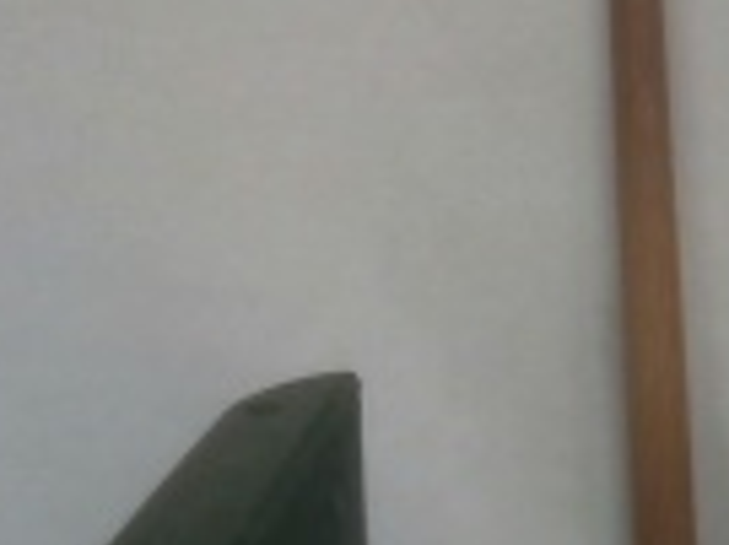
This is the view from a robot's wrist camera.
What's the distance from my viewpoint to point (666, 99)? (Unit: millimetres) Somewhere near 147 millimetres.
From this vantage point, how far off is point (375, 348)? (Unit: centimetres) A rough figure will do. 15 centimetres, roughly.
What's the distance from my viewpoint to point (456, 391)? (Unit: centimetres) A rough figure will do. Depth: 15 centimetres.
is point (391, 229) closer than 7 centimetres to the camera no
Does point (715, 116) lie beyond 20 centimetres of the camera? no
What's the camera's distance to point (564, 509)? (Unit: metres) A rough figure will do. Roughly 0.14 metres.
